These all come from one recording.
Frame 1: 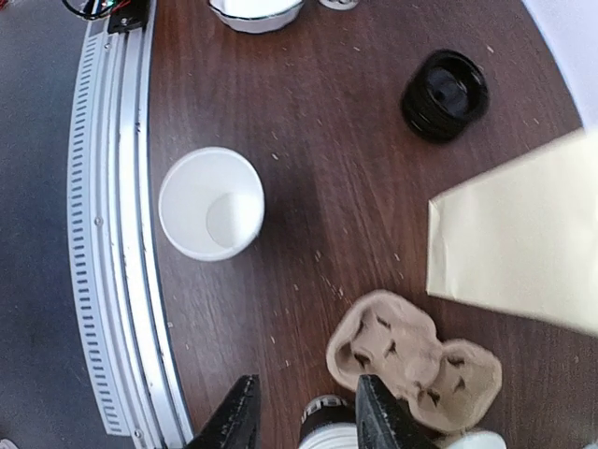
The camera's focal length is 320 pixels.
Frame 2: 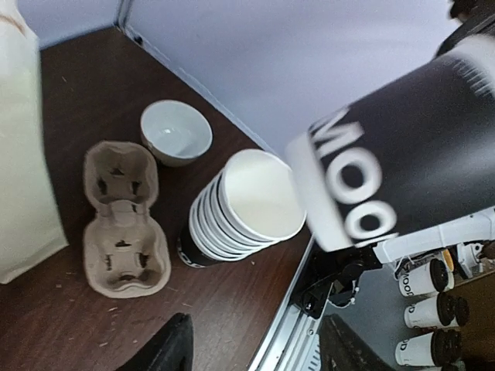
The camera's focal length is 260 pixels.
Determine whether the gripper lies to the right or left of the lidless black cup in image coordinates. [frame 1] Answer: Left
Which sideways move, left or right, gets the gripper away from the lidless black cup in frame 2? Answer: Left
